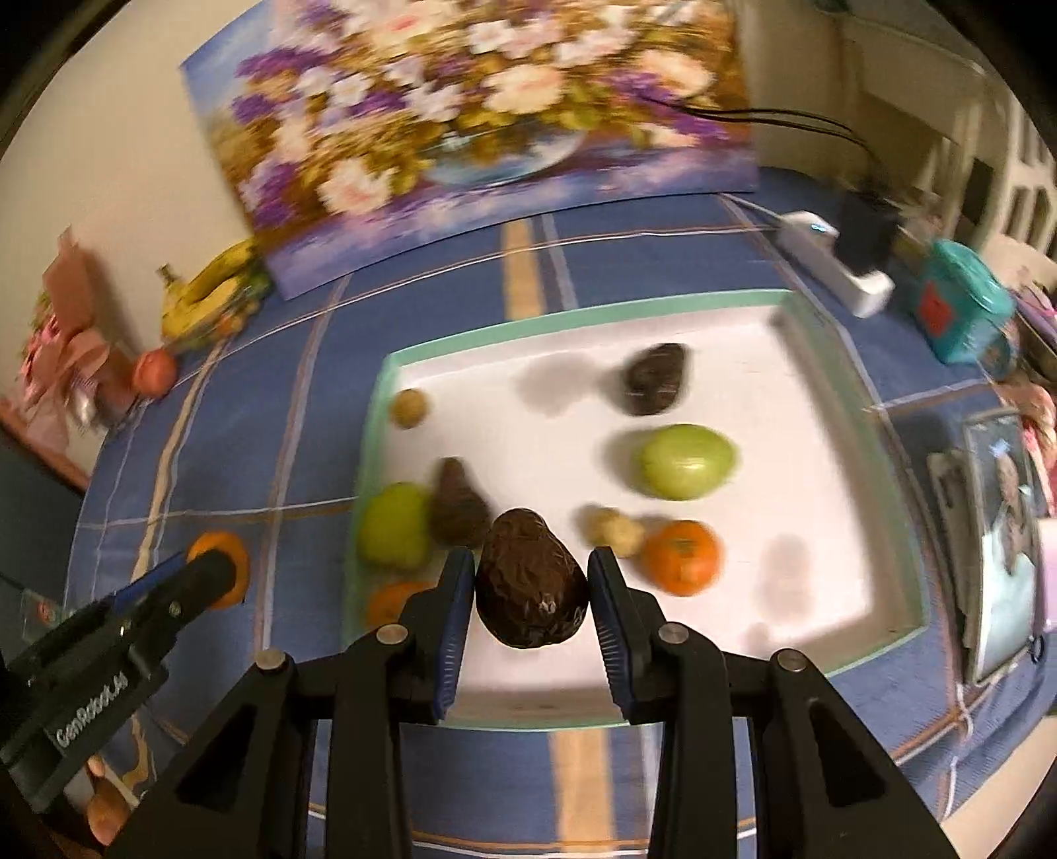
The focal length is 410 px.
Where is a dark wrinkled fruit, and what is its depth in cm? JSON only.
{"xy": [530, 583], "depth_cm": 10.6}
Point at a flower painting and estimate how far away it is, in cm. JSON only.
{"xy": [368, 129], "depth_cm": 28.9}
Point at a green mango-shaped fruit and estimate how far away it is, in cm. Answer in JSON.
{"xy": [684, 460], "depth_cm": 18.0}
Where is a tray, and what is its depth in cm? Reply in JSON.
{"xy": [812, 520], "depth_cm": 17.9}
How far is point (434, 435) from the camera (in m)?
0.261
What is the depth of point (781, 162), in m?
0.366
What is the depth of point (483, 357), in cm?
27.6
